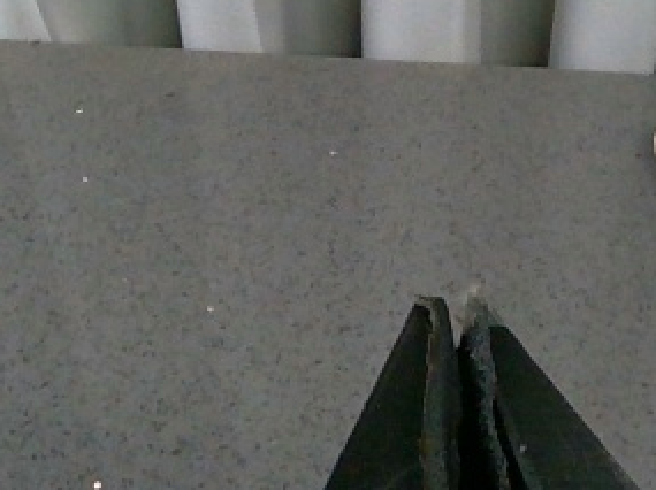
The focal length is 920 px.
What's nearer the camera in this picture, the point at (491, 106) or the point at (51, 261)?
The point at (51, 261).
What's nearer the camera in this picture, the point at (139, 293) or the point at (19, 111)?
The point at (139, 293).
What's nearer the camera in this picture, the point at (479, 63) or the point at (486, 169)?
The point at (486, 169).
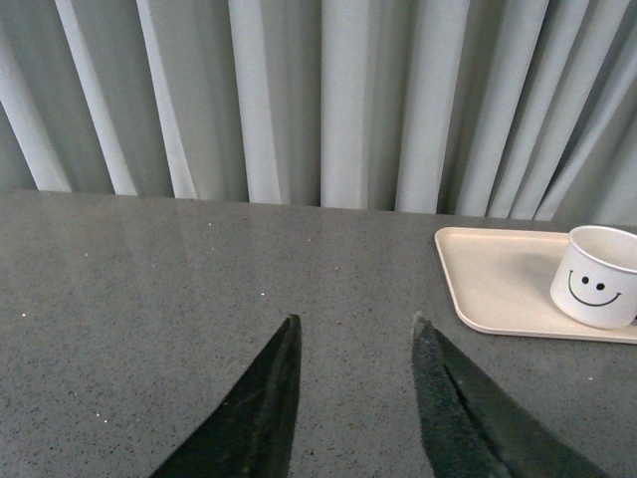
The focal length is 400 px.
What's nearer the camera in this picture, the point at (380, 118) or the point at (465, 399)?
The point at (465, 399).
What's nearer the camera in this picture, the point at (424, 211) or the point at (604, 294)?
The point at (604, 294).
